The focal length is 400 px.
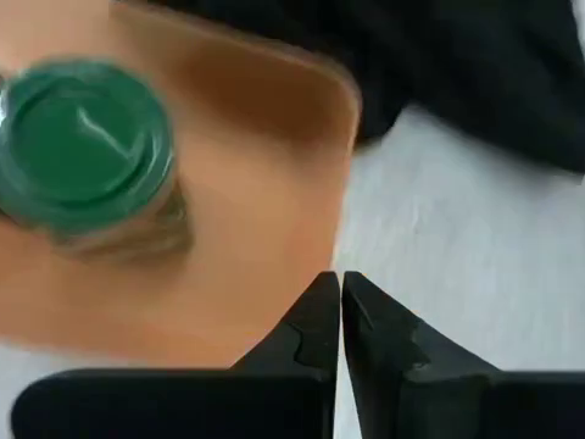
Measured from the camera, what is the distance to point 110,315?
0.192 metres

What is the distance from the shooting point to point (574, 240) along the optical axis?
10.11 inches

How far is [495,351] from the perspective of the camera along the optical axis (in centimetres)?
23.1

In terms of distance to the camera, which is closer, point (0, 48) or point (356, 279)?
point (356, 279)

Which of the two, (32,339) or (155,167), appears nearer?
(155,167)

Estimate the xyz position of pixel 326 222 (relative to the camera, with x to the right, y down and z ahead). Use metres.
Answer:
(0.018, 0.002, 0.211)

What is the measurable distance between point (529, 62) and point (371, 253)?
153 millimetres

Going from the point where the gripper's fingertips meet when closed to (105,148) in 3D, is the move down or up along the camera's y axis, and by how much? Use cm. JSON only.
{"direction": "up", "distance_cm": 3.8}

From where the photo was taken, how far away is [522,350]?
0.235 meters

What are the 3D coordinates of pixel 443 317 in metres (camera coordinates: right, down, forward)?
(0.089, 0.058, 0.229)

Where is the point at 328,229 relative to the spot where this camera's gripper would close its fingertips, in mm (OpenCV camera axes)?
(5, -15, 101)

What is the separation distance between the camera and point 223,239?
0.682ft

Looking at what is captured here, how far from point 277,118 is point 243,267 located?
0.260ft

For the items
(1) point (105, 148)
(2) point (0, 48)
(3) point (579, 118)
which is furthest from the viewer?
(3) point (579, 118)

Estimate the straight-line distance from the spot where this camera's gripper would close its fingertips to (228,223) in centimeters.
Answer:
11.3

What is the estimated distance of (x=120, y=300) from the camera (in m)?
0.193

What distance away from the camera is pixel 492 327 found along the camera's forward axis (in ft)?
0.767

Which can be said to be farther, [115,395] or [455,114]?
[455,114]

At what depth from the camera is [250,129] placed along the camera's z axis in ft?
0.701

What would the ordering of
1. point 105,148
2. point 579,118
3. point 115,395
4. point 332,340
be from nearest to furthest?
point 115,395 < point 332,340 < point 105,148 < point 579,118

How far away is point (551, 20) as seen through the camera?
0.846ft

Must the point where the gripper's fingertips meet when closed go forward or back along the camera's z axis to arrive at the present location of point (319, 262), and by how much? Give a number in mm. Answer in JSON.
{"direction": "forward", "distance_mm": 99}

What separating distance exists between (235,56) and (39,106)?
0.292 feet

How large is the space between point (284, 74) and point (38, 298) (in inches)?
6.04

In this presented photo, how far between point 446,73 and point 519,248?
0.392 ft

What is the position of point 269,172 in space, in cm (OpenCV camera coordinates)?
(-1.2, -2.5, 21.6)

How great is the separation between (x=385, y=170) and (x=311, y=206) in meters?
0.057
